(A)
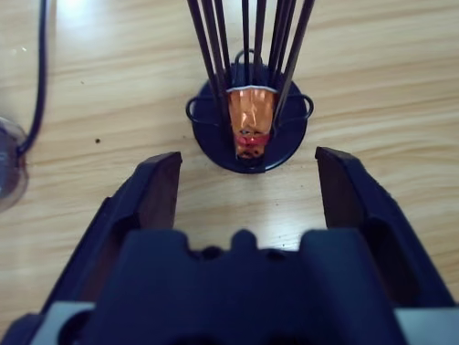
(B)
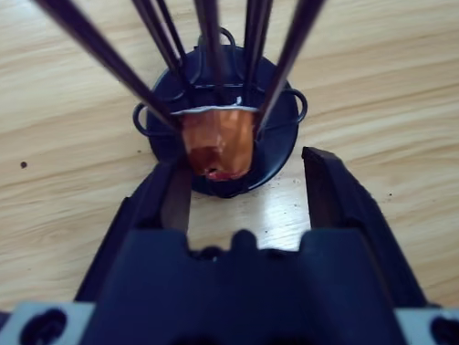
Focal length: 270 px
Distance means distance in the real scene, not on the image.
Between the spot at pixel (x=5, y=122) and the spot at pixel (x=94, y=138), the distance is 6.7 cm.
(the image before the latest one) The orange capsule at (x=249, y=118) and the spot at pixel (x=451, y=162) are 21.8 cm apart.
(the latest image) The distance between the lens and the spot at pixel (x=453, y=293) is 19.5 cm.
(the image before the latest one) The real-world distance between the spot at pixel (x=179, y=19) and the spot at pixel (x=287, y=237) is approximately 24.7 cm.
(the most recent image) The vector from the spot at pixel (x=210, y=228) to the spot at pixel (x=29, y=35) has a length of 20.0 cm.
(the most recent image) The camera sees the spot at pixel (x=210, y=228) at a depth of 19.9 cm.
